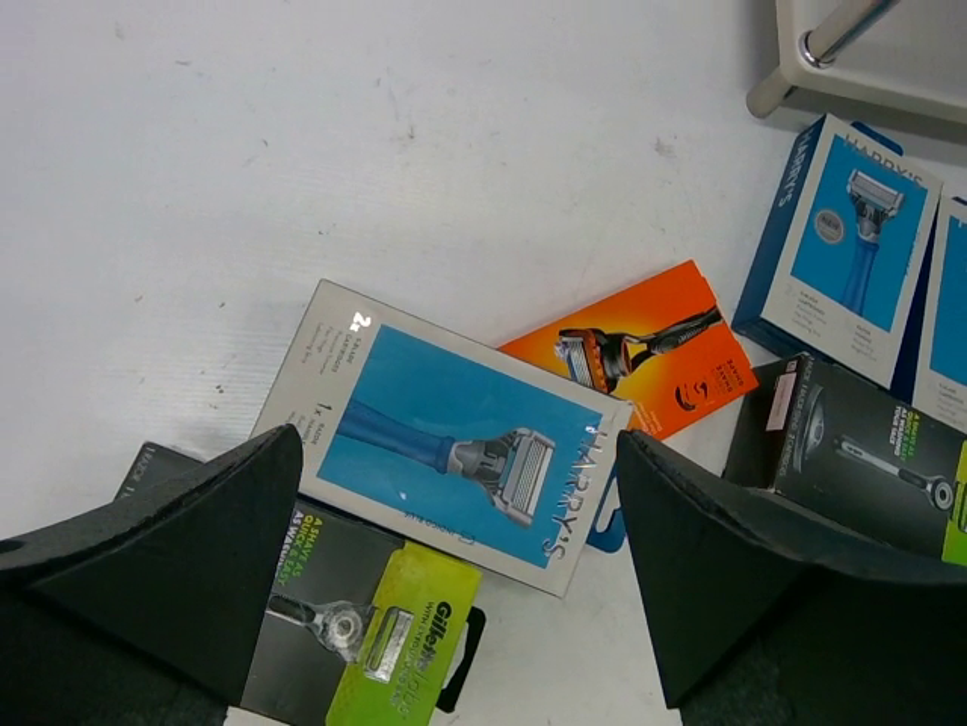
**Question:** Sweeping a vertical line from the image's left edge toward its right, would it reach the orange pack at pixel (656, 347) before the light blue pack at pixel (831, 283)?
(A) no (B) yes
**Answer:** B

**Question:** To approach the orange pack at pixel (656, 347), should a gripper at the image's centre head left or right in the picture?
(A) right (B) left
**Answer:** A

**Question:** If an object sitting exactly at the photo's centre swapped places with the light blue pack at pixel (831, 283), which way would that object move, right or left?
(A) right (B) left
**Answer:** A

